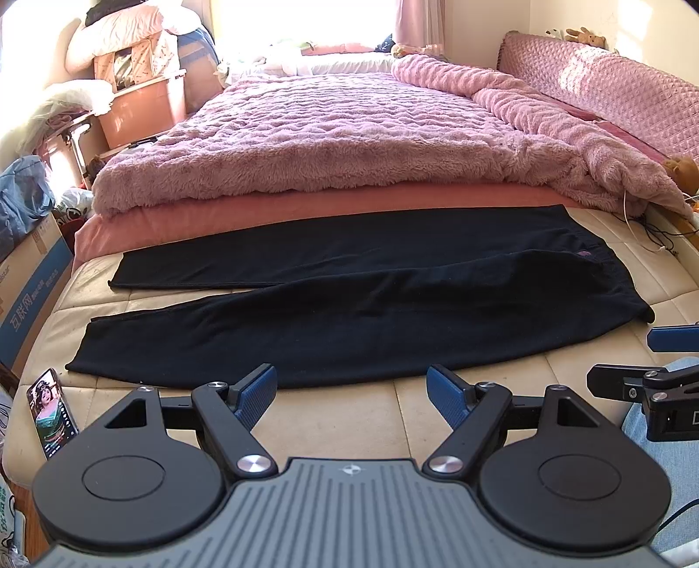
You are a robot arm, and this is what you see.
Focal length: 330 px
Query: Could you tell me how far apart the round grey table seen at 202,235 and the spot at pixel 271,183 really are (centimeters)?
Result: not found
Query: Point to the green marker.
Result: no green marker in view
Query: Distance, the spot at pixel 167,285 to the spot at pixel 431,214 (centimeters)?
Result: 47.4
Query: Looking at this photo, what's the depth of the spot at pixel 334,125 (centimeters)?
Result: 71.4
